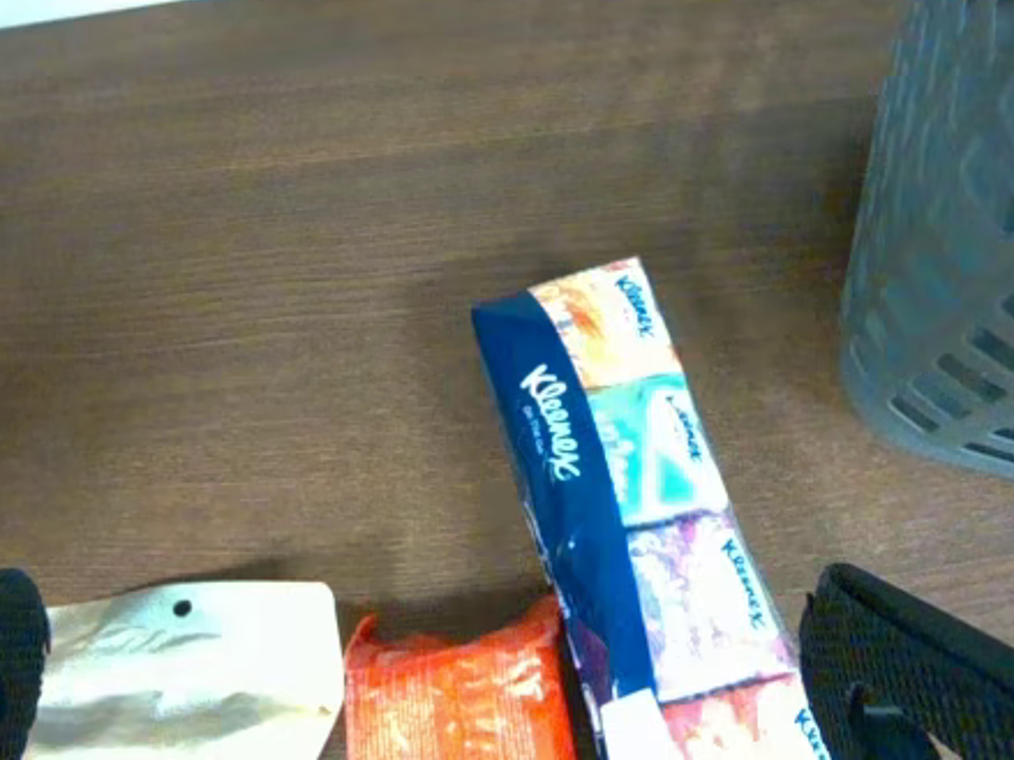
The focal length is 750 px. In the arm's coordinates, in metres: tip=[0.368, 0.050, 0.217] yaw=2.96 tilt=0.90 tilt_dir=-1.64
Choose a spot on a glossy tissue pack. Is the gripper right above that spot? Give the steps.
Glossy tissue pack: pixel (677, 636)
Going straight down, the gripper lands at: (521, 668)
Gap right in the picture ≈ 0.052 m
Gap up in the picture ≈ 0.009 m
Picture right, in the arm's axes = (cos(yaw), sin(yaw)) = (cos(2.96), sin(2.96)) = (-0.984, 0.181)
Picture up, in the arm's axes = (-sin(yaw), cos(yaw)) = (-0.181, -0.984)
Move = gap right × picture right + gap up × picture up = 0.052 × (-0.984, 0.181) + 0.009 × (-0.181, -0.984) = (-0.053, 0.001) m
Target = tip + move = (0.368, 0.050) + (-0.053, 0.001) = (0.315, 0.051) m
Length of the move = √((-0.053)² + 0.001²) = 0.053 m
Lined up (within 0.02 m)? 0.053 ≥ 0.02, so no
